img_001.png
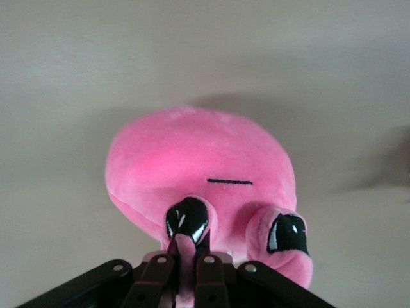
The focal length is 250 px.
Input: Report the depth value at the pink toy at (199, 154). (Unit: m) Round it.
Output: 0.26 metres
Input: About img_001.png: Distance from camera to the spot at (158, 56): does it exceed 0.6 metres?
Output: no
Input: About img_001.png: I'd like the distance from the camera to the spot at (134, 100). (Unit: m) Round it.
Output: 0.37 metres
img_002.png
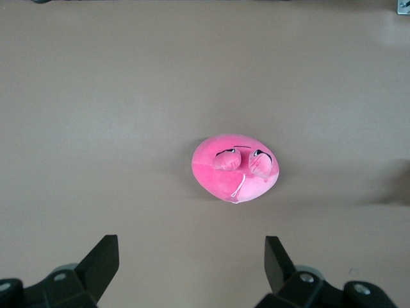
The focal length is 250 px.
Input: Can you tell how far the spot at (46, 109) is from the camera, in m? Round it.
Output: 0.63 metres
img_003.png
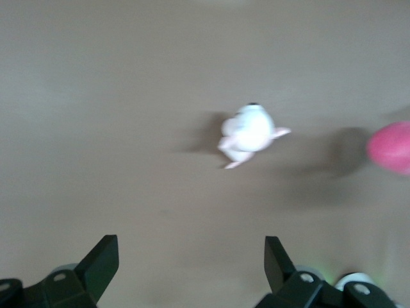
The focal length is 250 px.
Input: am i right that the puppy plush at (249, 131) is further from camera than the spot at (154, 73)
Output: no
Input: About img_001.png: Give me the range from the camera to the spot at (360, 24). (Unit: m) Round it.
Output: 0.36 metres
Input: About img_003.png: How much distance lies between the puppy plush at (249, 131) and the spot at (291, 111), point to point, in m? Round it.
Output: 0.26 metres
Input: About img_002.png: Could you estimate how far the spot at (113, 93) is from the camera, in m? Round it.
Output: 0.63 metres
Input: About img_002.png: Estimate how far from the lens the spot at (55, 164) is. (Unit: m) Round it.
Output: 0.64 metres
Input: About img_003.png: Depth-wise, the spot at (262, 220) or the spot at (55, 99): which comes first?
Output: the spot at (55, 99)
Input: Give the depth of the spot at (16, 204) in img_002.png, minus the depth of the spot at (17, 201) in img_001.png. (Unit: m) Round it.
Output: 0.23 metres
